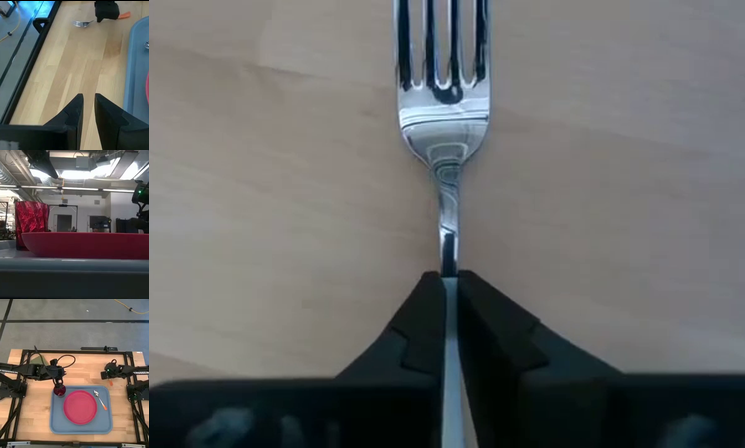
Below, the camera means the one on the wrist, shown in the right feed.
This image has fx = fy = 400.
How far into the scene is the fork at (444, 119), counting from the camera? Answer in a sentence.
From the look of it, the fork at (444, 119) is 11.6 cm from the camera.
I want to know how far the surface at (474, 184) is from the surface at (663, 29). Answer in a sentence.
The actual distance between the surface at (474, 184) and the surface at (663, 29) is close to 7.6 cm.
Please report the distance between the lens and the surface at (345, 30). Answer in a sentence.
The image puts the surface at (345, 30) at a depth of 12.7 cm.
From the camera, how far is the surface at (218, 54)? Answer in a sentence.
The surface at (218, 54) has a depth from the camera of 12.5 cm.
Find the depth of the surface at (522, 231). Answer in a sentence.
The camera is separated from the surface at (522, 231) by 12.2 cm.
Please tell me the depth of the surface at (663, 29) as seen from the camera. Answer in a sentence.
From the lens, the surface at (663, 29) is about 12.9 cm away.
